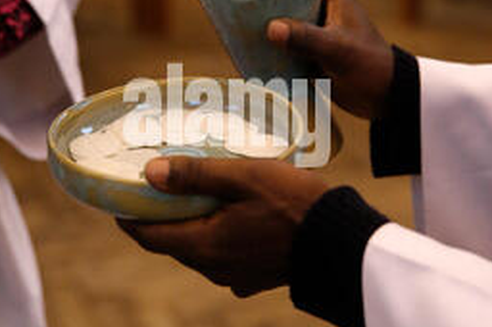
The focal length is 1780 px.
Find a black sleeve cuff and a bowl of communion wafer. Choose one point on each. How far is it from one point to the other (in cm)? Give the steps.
Black sleeve cuff: at (335, 260), depth ~ 116.2 cm
Bowl of communion wafer: at (166, 129), depth ~ 117.3 cm
Offset across the image ~ 14.0 cm
Depth offset = 117.3 - 116.2 = 1.1 cm
Total distance = sqrt(offset across the image**2 + depth offset**2) = sqrt(14.0**2 + 1.1**2) = 14.0 cm
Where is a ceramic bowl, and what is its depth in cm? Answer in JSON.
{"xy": [139, 189], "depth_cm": 110.9}
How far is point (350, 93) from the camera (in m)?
1.373
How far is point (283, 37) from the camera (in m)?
1.233
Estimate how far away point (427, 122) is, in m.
1.367
